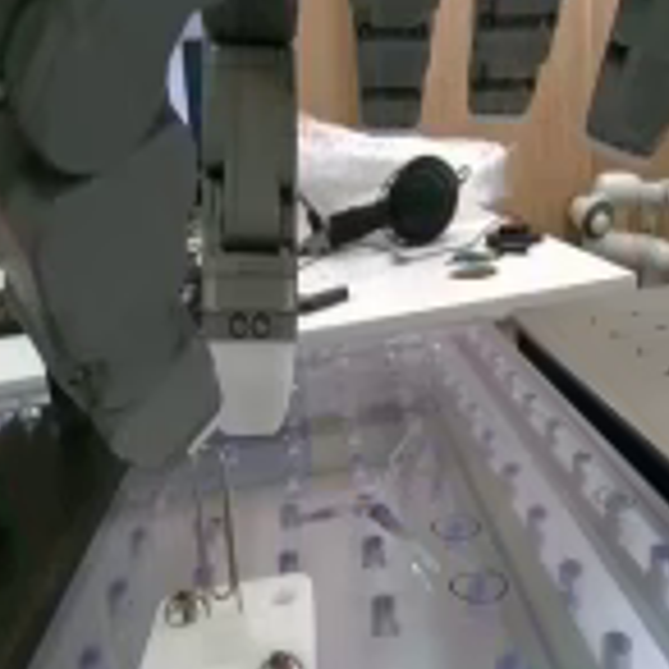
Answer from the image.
**Depth to pixel (84, 584), please.**
About 18.8 cm.

**Does pixel (327, 103) lie beyond 100 cm of the camera? True or false?**
true

**Which is nearer in depth, pixel (634, 194) or pixel (666, 455)?**
It looks like pixel (666, 455) is nearer.

